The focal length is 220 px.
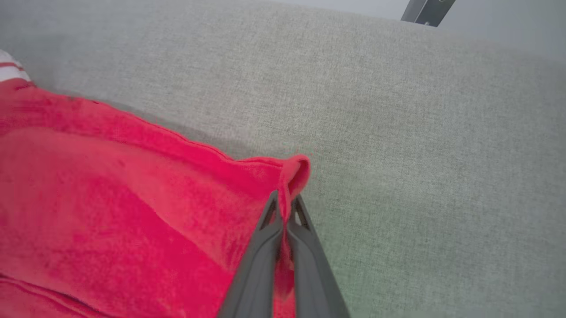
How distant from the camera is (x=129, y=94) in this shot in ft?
0.612

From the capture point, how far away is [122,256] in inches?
5.59

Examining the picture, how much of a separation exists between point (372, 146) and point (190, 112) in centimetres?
14.9

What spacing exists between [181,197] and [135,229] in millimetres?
37

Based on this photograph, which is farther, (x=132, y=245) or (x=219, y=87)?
(x=219, y=87)

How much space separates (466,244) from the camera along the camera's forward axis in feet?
0.483

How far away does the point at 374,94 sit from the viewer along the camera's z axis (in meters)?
0.184

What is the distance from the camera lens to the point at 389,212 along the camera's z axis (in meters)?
0.154

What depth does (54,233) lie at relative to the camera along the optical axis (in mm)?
146

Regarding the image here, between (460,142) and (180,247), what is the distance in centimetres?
22.3

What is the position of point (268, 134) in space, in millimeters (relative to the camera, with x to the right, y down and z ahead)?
(-10, -19, 172)

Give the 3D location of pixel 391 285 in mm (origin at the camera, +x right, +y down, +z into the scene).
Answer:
(73, 84, 141)

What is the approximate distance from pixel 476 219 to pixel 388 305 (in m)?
0.089

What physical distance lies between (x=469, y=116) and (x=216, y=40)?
0.236m

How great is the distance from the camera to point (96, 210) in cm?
15.1

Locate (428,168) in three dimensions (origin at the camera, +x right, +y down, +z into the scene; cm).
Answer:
(11.2, 0.8, 16.3)

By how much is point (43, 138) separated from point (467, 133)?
0.344 metres

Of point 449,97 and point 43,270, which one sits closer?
point 43,270

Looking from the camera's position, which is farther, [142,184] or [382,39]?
[382,39]

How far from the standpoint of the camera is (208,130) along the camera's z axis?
0.570 ft

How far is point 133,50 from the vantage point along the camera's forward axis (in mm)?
205
